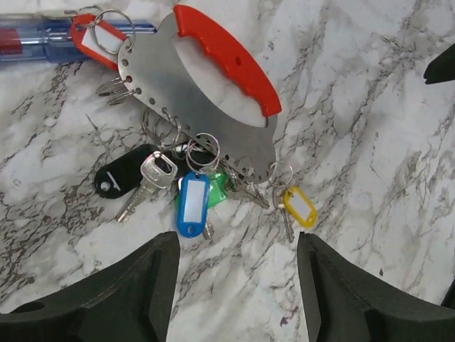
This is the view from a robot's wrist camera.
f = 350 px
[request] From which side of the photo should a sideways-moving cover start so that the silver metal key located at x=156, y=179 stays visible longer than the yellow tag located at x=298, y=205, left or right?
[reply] Right
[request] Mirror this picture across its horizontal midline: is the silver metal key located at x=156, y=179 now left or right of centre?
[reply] Left
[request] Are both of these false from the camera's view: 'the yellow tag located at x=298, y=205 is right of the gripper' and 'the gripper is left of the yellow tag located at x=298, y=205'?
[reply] No
